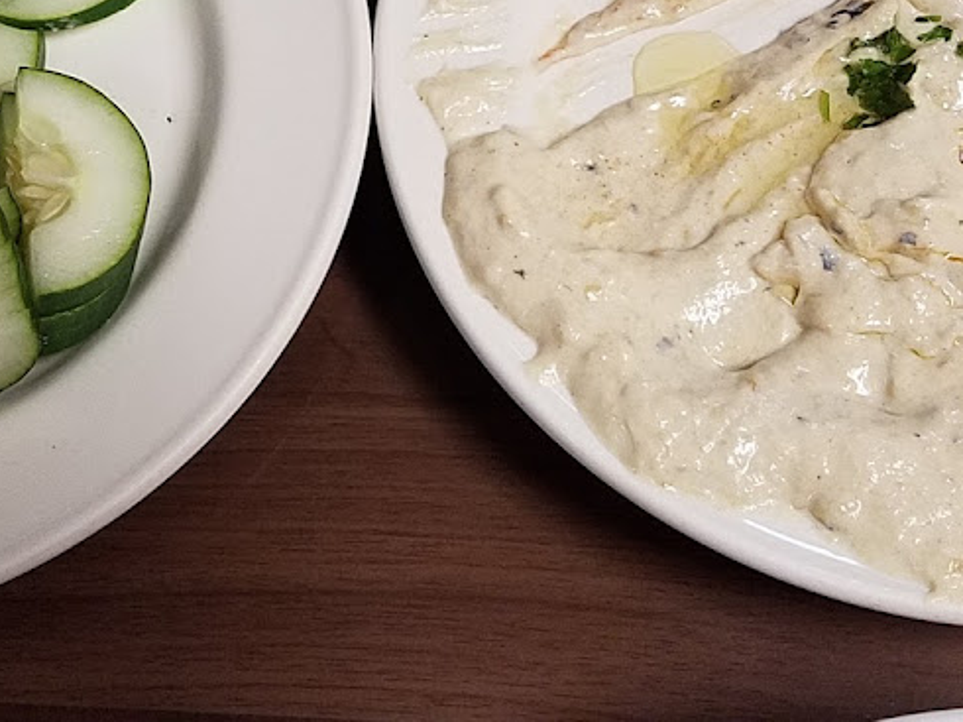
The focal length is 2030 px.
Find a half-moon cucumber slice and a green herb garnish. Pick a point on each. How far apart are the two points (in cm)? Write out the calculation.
Half-moon cucumber slice: pixel (71, 187), depth ≈ 37.5 cm
Green herb garnish: pixel (879, 91), depth ≈ 39.7 cm
Difference in the image plane ≈ 15.5 cm
Depth difference = 39.7 - 37.5 = 2.2 cm
Straight-line distance = sqrt(difference in the image plane^2 + depth difference^2) = sqrt(15.5^2 + 2.2^2) = 15.7 cm
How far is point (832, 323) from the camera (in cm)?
36.7
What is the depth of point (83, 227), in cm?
37.0
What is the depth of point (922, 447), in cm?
35.3
